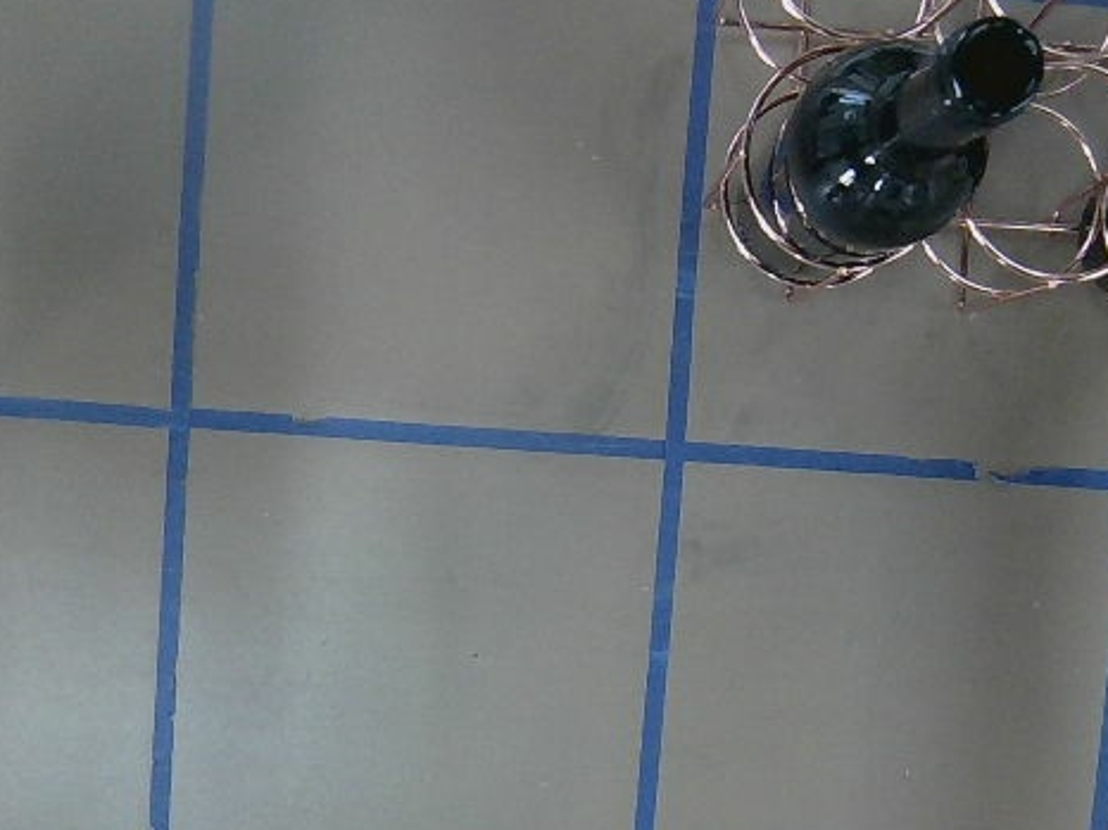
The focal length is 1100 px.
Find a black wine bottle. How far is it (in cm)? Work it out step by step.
Location: (878, 160)
Endpoints: (815, 77), (978, 179)
Size in the image = sqrt((978 - 815)**2 + (179 - 77)**2) = 192 px
Actual size ~ 6.7 cm
Depth = focal length * actual size / size in the image = 1100 * 6.7 / 192 = 38.4 cm
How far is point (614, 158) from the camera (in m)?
0.539
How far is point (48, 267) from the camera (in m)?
0.530
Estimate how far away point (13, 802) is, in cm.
54.8
